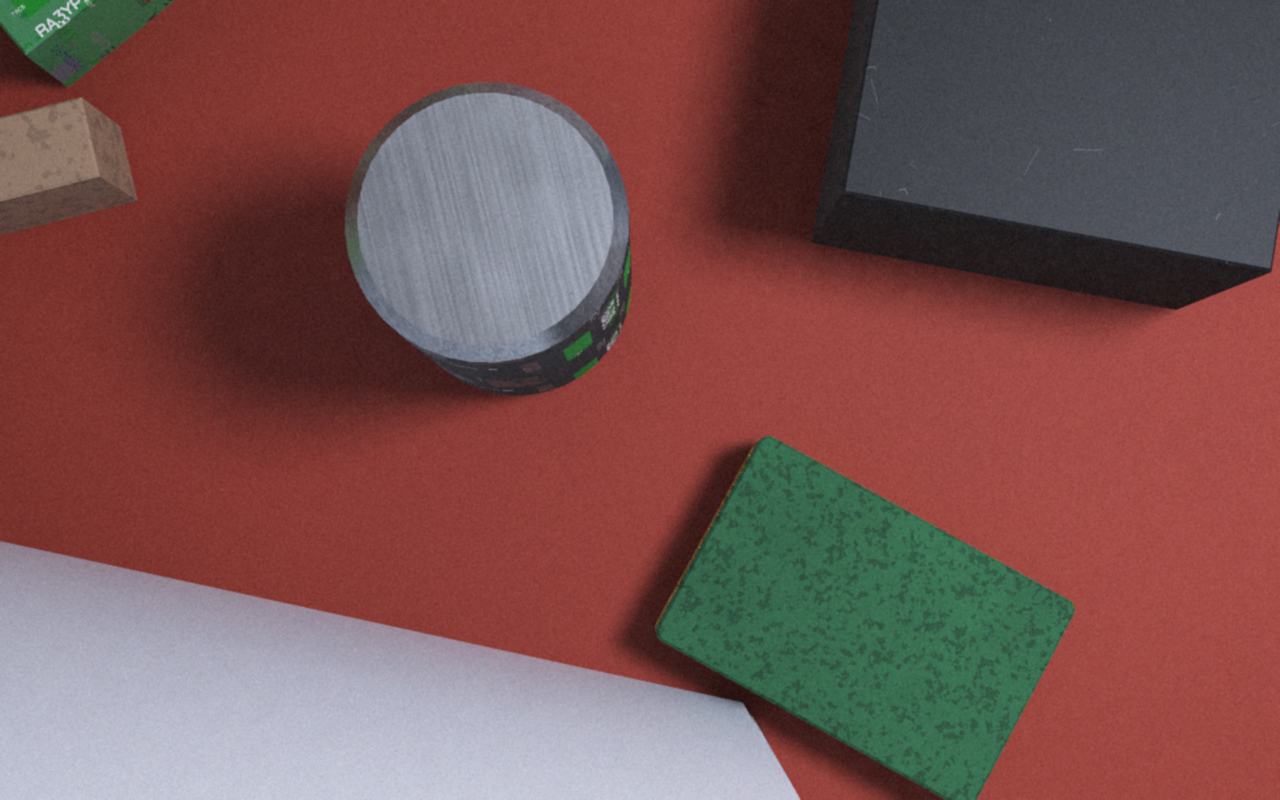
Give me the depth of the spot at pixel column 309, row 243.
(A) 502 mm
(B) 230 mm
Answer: A
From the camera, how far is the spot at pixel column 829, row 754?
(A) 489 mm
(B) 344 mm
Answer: A
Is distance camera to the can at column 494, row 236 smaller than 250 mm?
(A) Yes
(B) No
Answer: B
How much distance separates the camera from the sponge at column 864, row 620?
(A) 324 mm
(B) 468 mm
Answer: B
